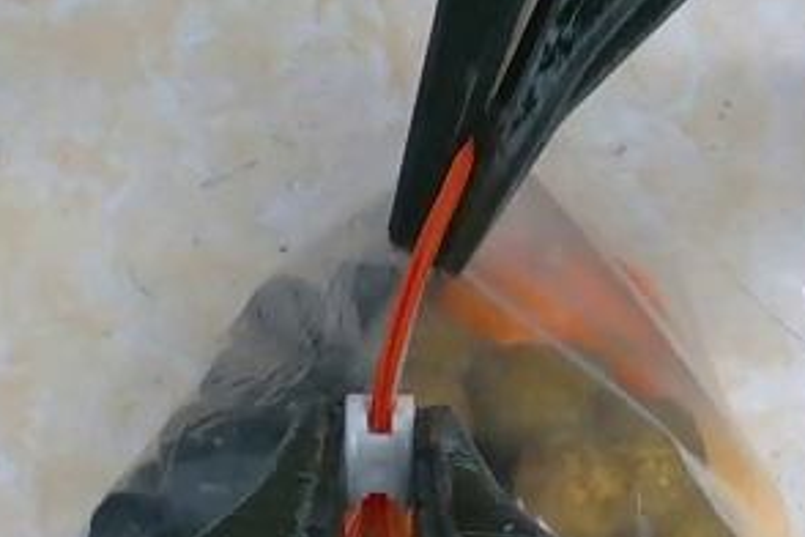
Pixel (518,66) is 267 mm above the work surface.
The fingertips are 243 mm off the work surface.
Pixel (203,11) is 0 mm above the work surface.
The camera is 391 mm above the work surface.
